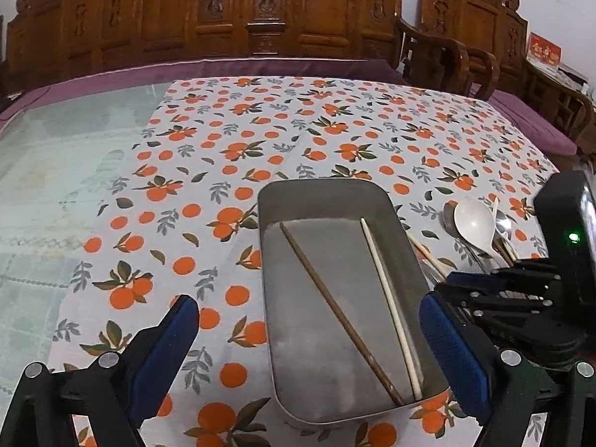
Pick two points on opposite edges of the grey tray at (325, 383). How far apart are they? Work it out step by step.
Physical size ~ 13.3 cm
Opposite edges: (265, 310), (424, 278)
Apparent size = sqrt((424 - 265)**2 + (310 - 278)**2) = 162 px
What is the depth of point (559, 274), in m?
0.127
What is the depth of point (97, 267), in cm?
24.6
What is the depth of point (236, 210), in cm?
32.2
